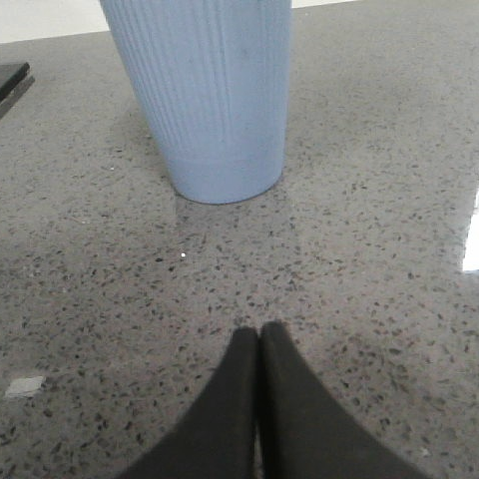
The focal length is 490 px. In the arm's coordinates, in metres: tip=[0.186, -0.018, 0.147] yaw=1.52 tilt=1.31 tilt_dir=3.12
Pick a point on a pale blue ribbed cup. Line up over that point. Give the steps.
Pale blue ribbed cup: pixel (203, 95)
Going straight down, the gripper lands at: (278, 433)
Offset right in the image ~ -0.017 m
Offset up in the image ~ 0.107 m
Image right, in the arm's axes = (cos(yaw), sin(yaw)) = (cos(1.52), sin(1.52)) = (0.051, 0.999)
Image up, in the arm's axes = (-sin(yaw), cos(yaw)) = (-0.999, 0.051)
Move = offset right * image right + offset up * image up = -0.017 * (0.051, 0.999) + 0.107 * (-0.999, 0.051) = (-0.108, -0.012) m
Goal = tip + move = (0.186, -0.018) + (-0.108, -0.012) = (0.078, -0.030) m
Length of the move = sqrt((-0.108)**2 + (-0.012)**2) = 0.109 m
Lined up before moving (within 0.02 m)? 0.109 >= 0.02, so no
